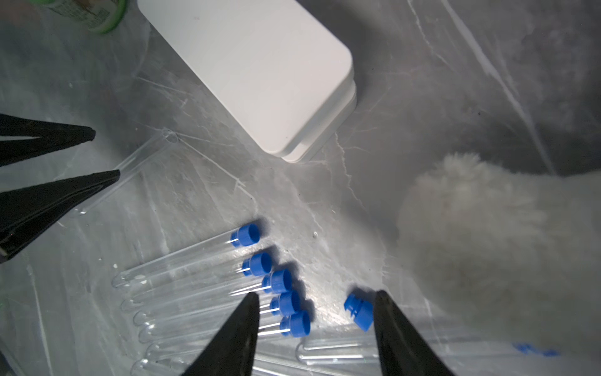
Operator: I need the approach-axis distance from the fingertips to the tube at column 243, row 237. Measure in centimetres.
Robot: about 6.7 centimetres
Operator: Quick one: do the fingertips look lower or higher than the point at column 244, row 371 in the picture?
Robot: higher
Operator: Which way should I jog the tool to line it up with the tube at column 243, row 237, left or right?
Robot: left
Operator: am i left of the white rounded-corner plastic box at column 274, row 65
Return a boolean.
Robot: false
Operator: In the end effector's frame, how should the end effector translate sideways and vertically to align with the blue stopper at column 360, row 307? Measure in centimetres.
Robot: right 3.3 centimetres; down 4.6 centimetres
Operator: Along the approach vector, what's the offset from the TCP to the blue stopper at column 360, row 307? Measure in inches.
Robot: about 1.2 inches
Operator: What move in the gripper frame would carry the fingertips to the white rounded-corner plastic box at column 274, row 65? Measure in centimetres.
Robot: left 2.0 centimetres; up 9.0 centimetres; forward 6.4 centimetres
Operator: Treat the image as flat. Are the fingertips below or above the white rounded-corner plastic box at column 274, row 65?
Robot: below
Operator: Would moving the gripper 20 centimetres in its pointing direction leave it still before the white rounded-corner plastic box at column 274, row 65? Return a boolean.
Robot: false
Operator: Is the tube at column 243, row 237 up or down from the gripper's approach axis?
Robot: down
